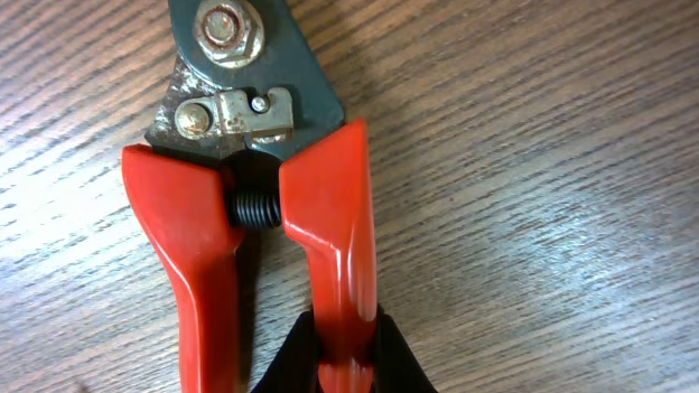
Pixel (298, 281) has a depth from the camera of 0.093 metres.
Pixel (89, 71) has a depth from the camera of 0.080 metres.
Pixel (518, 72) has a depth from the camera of 0.080 metres.
